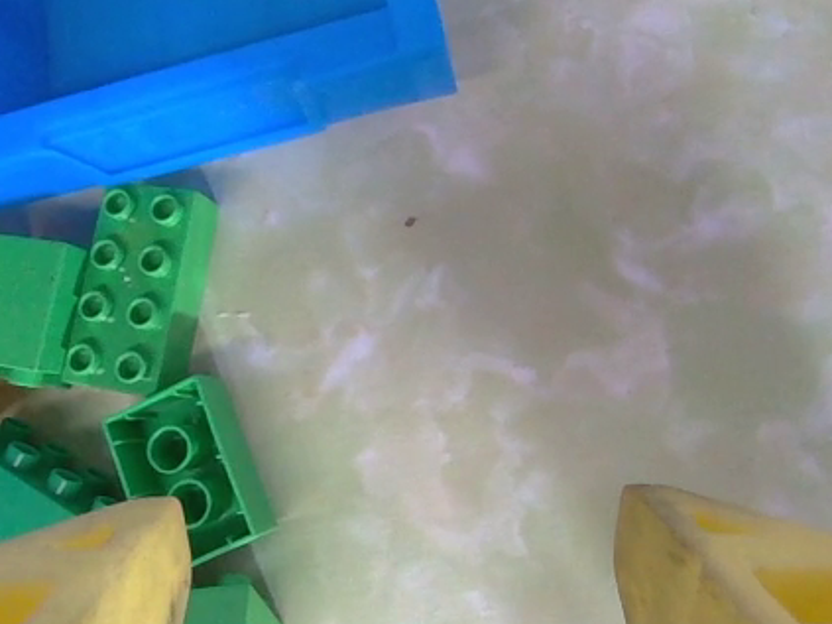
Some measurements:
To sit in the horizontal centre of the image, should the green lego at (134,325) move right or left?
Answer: Right.
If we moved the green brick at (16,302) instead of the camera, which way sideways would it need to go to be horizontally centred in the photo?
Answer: Right.
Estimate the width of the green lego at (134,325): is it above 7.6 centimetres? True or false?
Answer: False.
